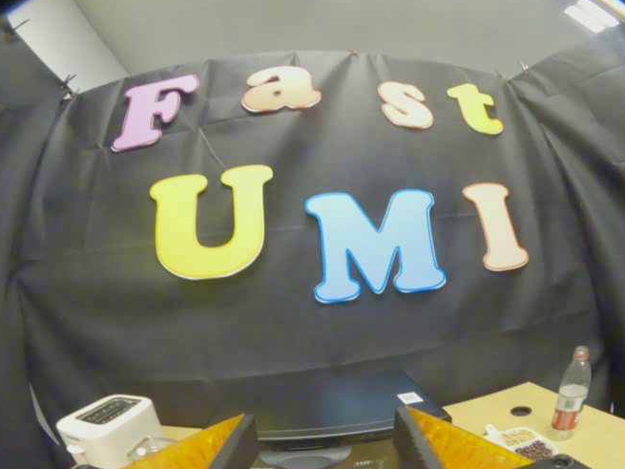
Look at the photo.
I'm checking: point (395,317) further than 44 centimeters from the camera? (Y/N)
Y.
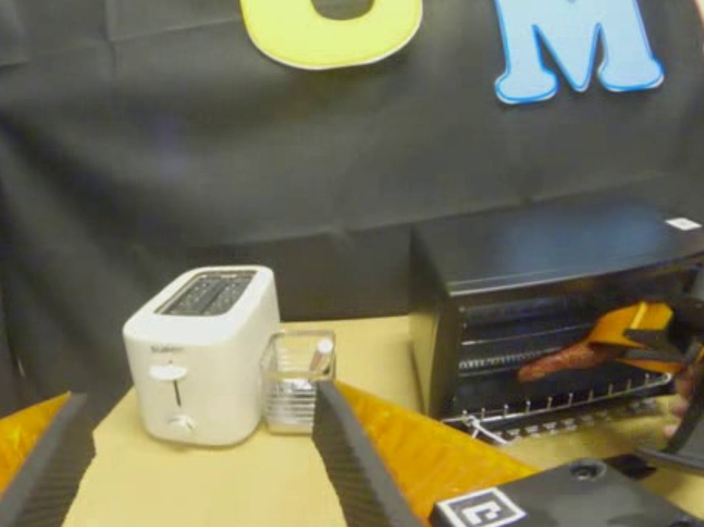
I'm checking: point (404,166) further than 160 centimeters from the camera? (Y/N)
N.
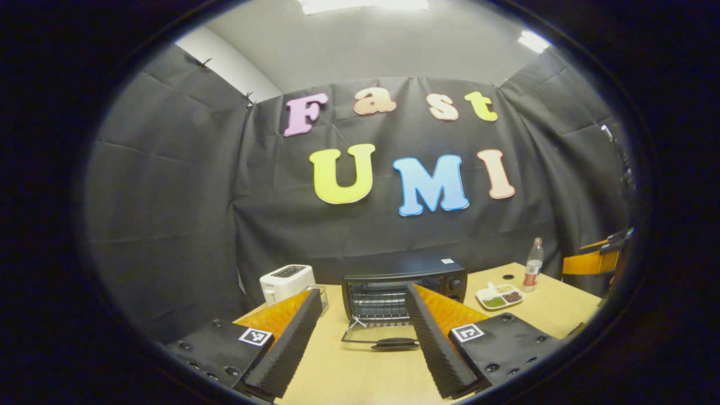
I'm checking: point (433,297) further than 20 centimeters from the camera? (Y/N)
N.
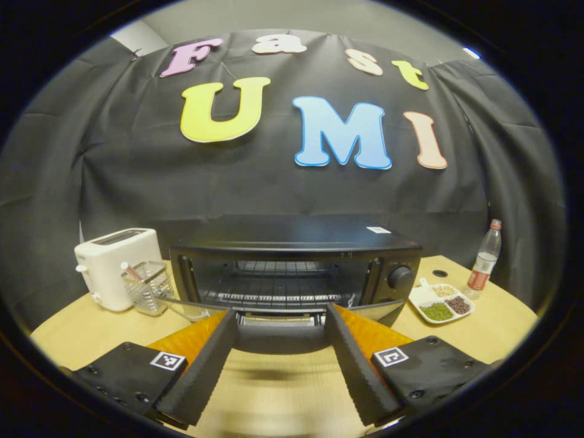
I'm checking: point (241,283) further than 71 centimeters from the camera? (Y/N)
N.
